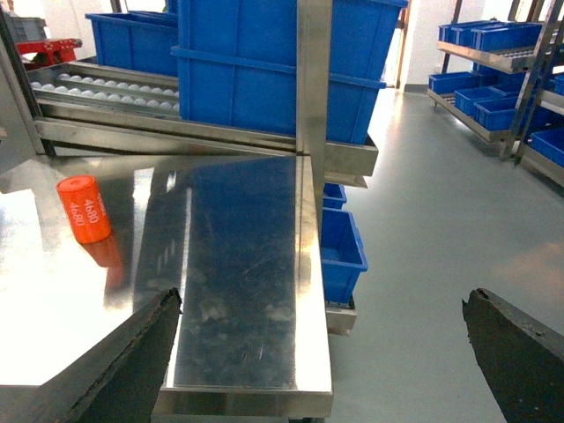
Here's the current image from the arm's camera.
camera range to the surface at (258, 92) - 31.5 inches
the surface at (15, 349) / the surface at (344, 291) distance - 36.7 inches
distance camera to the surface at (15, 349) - 13.2 inches
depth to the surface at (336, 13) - 27.7 inches
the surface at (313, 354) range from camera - 13.0 inches
